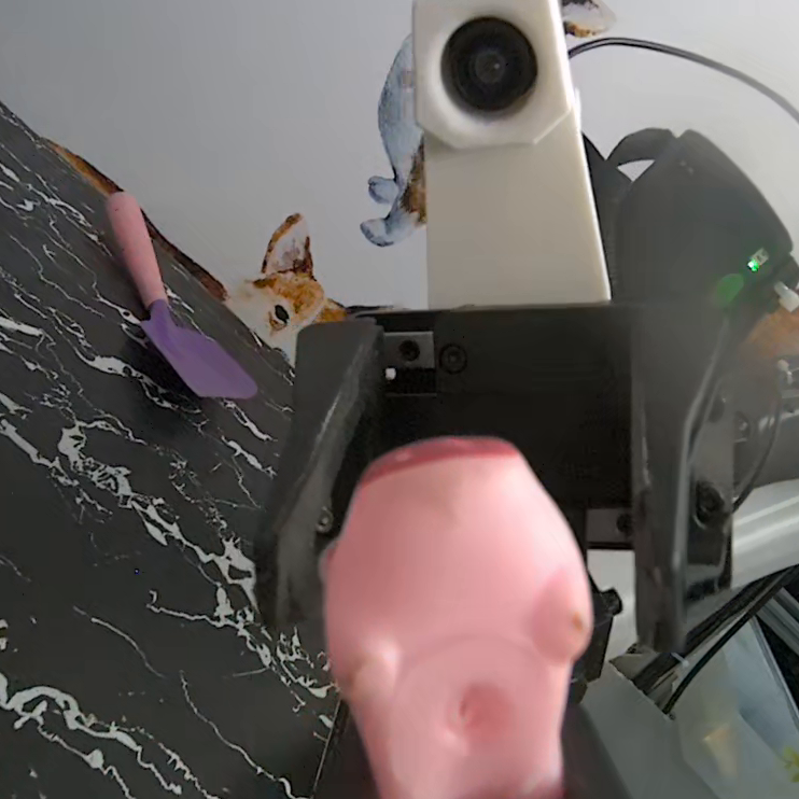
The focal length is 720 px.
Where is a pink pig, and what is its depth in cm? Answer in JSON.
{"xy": [458, 596], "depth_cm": 6.9}
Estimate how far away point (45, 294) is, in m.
0.48
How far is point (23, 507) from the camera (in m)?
0.36
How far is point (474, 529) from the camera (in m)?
0.07
